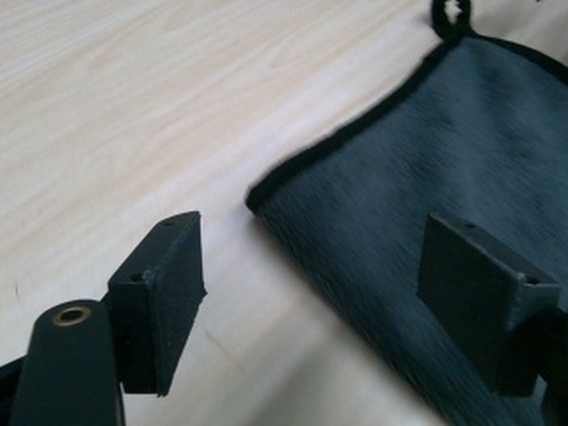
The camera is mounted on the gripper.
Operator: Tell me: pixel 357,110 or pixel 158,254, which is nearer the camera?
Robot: Pixel 158,254
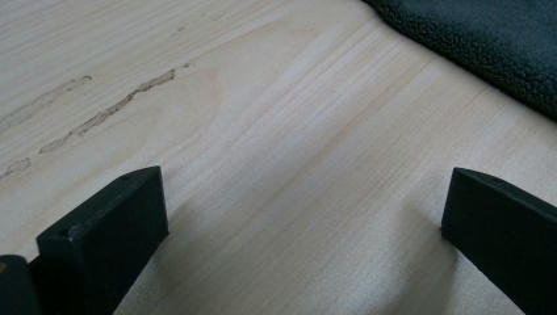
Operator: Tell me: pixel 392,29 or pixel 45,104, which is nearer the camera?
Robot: Pixel 45,104
